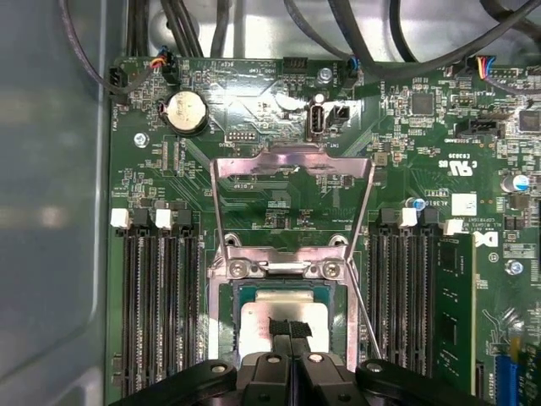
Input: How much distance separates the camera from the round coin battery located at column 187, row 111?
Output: Its depth is about 0.168 m.
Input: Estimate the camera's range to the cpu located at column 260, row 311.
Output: 0.165 m.
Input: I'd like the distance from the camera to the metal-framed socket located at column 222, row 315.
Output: Around 0.171 m.
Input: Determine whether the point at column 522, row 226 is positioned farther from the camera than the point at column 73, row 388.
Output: Yes.
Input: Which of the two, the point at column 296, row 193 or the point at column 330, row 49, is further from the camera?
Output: The point at column 296, row 193, by depth.
